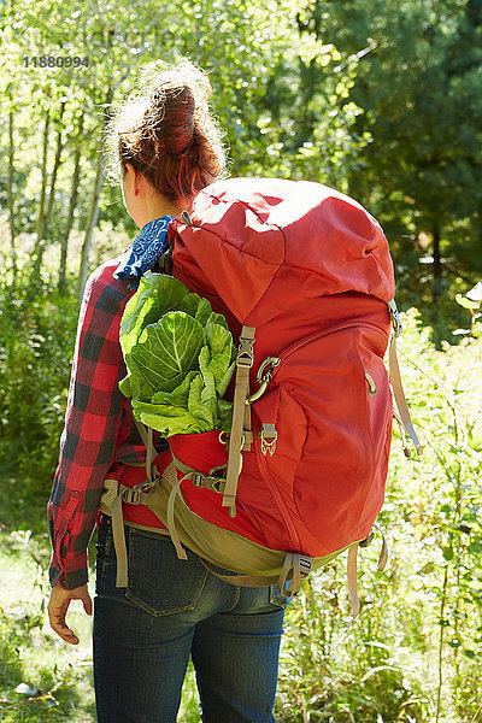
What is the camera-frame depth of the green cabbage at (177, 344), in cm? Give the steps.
Edges: (165, 274), (165, 438)
Physical size across the view ≈ 27.9 cm
Size in the image = 438 - 274 = 164 px
Focal length ≈ 770 px
Depth = focal length × physical size / size in the image = 770 × 27.9 / 164 = 131.0 cm
